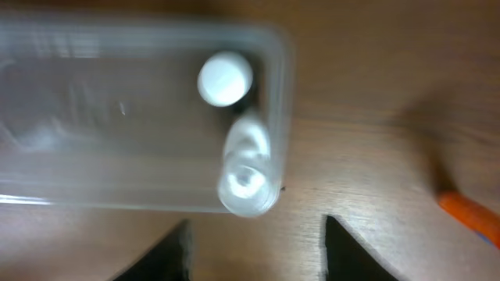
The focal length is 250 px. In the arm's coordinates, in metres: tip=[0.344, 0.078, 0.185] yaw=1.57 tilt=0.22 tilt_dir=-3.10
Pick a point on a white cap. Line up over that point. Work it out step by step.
White cap: at (226, 76)
Going straight down, the gripper lands at: (249, 169)
Gap right in the image ≈ -0.014 m
Gap up in the image ≈ 0.059 m
Image right, in the arm's axes = (cos(yaw), sin(yaw)) = (cos(1.57), sin(1.57)) = (0.001, 1.000)
Image up, in the arm's axes = (-sin(yaw), cos(yaw)) = (-1.000, 0.001)
Move = gap right × image right + gap up × image up = -0.014 × (0.001, 1.000) + 0.059 × (-1.000, 0.001) = (-0.059, -0.014) m
New position = tip + move = (0.344, 0.078) + (-0.059, -0.014) = (0.285, 0.064) m
Length of the move = √((-0.059)² + (-0.014)²) = 0.061 m
Lined up to begin with (within 0.02 m)? 0.061 ≥ 0.02, so no
